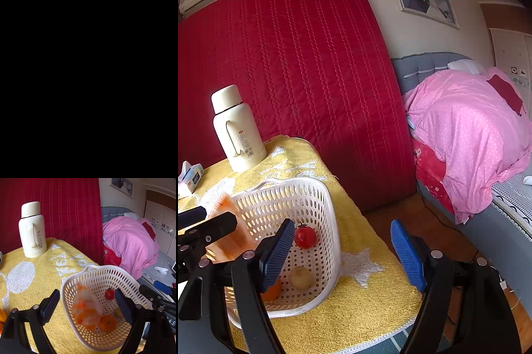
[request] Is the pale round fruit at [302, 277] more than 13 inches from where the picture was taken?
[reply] No.
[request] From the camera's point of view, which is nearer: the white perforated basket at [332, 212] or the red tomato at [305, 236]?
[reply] That would be the white perforated basket.
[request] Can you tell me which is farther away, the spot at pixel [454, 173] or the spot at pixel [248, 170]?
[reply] The spot at pixel [454, 173] is the farther one.
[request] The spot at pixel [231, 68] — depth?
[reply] I'd say 24.6 inches.
